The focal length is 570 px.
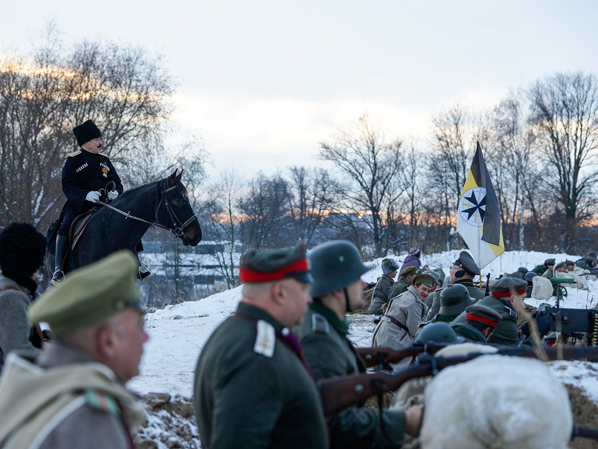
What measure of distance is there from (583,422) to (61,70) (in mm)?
29238

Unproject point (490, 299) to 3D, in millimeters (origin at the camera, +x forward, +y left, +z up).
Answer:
(5283, -1752, -689)

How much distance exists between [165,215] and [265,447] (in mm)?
5411

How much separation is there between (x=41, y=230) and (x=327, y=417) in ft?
89.3

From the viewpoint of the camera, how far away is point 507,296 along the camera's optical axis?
5.31 m

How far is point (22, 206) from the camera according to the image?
88.4ft

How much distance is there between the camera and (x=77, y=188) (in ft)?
24.1

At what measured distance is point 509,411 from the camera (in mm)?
2208

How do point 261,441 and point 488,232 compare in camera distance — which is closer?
point 261,441

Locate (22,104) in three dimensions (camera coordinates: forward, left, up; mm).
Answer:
(26877, 13070, 5674)

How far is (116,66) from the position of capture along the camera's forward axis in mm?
29320

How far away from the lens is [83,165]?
24.3 feet

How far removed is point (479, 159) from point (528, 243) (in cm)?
3054

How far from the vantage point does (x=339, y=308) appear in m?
2.88

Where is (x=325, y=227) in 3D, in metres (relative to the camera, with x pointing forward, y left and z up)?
(42.64, -1.95, -0.23)

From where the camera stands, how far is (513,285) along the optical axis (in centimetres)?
529

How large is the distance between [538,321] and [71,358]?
511cm

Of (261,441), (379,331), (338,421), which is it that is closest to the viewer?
(261,441)

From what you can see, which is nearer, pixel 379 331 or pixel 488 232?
pixel 379 331

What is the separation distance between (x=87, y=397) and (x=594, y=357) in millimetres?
2642

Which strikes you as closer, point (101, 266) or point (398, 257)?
point (101, 266)

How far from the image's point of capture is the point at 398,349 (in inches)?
129

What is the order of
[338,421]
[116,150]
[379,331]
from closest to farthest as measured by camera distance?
[338,421] < [379,331] < [116,150]
